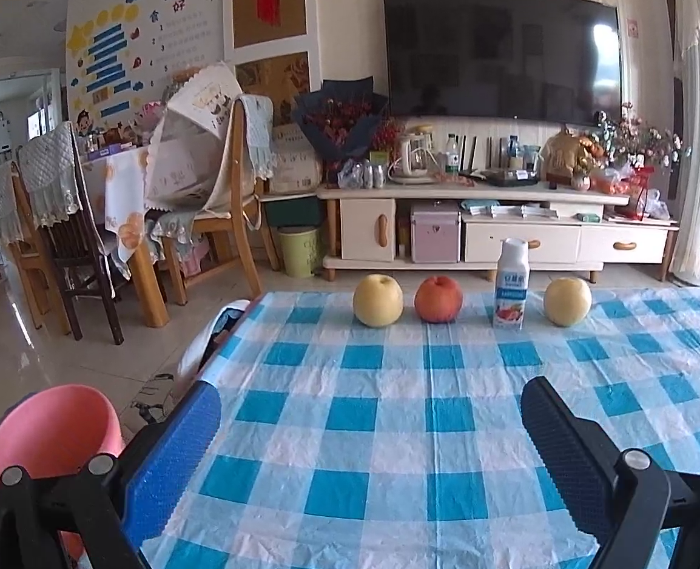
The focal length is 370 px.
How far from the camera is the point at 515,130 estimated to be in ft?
5.254

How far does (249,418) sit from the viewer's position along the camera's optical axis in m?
0.413

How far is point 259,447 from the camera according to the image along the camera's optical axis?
1.218ft

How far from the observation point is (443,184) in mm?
1578

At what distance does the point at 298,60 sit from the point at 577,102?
1.414 m

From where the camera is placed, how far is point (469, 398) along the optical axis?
0.416 metres

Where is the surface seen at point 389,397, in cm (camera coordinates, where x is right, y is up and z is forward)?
(4.6, -13.6, 43.2)

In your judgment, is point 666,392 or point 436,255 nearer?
point 666,392

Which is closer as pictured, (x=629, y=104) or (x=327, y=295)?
(x=327, y=295)

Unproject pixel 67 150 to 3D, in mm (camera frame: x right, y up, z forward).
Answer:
(-1008, 462, 977)

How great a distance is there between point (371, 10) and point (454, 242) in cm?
121.8

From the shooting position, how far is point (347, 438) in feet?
1.239

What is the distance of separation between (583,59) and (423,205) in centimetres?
115.0

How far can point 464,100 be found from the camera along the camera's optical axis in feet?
5.105

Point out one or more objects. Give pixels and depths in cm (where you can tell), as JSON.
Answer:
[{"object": "yellow pear", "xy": [567, 301], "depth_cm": 49.9}, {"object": "white drink bottle", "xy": [511, 286], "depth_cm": 51.0}, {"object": "TV cabinet", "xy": [493, 230], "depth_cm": 152.2}, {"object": "blue-checked table", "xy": [372, 484], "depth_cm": 32.0}, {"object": "red apple", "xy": [437, 299], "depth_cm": 55.3}, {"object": "pink bin", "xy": [53, 439]}]

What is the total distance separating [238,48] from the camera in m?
1.641

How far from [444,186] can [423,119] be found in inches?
14.94

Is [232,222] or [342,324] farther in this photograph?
[232,222]
